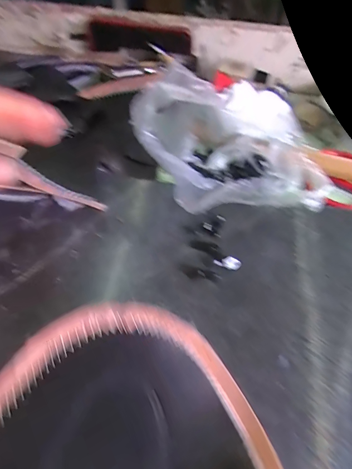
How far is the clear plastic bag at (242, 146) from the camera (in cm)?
30.3
